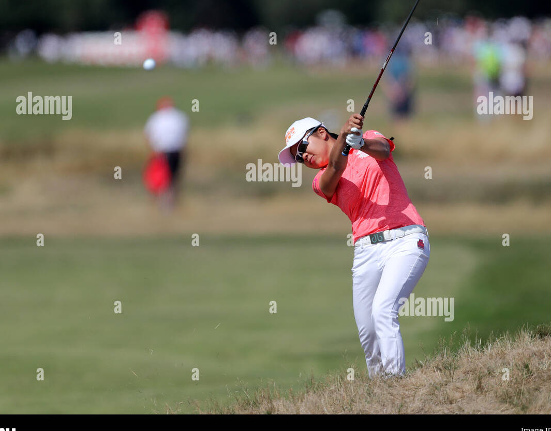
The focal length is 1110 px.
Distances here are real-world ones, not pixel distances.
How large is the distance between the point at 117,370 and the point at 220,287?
5659 millimetres

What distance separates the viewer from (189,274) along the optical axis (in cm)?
1958

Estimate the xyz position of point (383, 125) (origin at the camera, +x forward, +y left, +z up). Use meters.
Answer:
(33.56, -3.26, 2.74)

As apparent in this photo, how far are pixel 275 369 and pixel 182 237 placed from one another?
12283mm

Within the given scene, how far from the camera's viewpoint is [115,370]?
499 inches

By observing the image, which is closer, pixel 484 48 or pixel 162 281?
pixel 162 281

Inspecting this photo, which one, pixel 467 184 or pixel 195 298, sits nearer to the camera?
pixel 195 298

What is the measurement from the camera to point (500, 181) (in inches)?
1083

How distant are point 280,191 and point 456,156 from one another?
5084 millimetres

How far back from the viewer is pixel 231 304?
1684cm

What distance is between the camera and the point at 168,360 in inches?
515

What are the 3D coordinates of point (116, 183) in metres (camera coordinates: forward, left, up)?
(29.84, 4.30, 0.87)

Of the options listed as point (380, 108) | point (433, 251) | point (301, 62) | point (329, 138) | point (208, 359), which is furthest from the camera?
point (301, 62)

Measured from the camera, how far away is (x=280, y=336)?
47.7 feet

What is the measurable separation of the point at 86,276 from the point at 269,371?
806cm

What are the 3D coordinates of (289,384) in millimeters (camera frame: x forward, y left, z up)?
(10034, -126, -1526)

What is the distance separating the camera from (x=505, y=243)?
21.3 m

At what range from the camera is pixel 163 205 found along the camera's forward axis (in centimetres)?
2635

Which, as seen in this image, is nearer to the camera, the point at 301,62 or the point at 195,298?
the point at 195,298

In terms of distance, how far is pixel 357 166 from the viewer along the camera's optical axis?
325 inches

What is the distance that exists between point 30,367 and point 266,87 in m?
40.2

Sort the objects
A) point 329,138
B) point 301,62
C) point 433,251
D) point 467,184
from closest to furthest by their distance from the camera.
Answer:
point 329,138 → point 433,251 → point 467,184 → point 301,62

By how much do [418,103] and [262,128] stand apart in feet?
30.3
